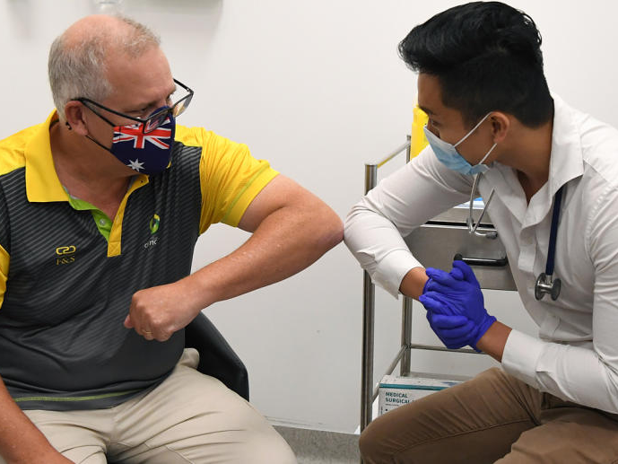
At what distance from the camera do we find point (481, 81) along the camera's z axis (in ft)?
4.16

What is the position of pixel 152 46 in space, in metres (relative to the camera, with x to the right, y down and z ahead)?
(-0.28, -0.34, 1.44)

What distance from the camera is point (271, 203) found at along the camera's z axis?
1.57 meters

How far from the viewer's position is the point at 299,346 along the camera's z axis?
8.24 feet

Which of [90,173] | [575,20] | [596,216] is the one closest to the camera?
[596,216]

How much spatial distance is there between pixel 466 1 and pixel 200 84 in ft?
2.66

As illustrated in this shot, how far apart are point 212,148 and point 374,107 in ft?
2.51

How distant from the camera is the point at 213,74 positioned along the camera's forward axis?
235 centimetres

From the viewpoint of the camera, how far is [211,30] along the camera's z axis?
91.2 inches

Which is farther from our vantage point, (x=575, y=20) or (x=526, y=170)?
(x=575, y=20)

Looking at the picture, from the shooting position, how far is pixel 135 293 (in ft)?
4.49

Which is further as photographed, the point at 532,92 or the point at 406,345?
the point at 406,345

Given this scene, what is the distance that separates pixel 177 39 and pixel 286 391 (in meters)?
1.16

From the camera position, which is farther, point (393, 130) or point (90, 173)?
point (393, 130)

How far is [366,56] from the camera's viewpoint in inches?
87.3

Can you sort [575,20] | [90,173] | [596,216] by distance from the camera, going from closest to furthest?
[596,216] → [90,173] → [575,20]

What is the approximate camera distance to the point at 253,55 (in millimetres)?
2305

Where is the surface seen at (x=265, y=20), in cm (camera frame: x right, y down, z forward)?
(-13, -61, 227)

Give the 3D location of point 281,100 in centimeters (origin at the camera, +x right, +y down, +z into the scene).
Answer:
(-8, -39, 232)

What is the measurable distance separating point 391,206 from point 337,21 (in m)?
0.80

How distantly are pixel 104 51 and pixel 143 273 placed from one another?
1.39ft

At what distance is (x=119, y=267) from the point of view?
151 centimetres

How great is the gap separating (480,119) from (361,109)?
0.98 meters
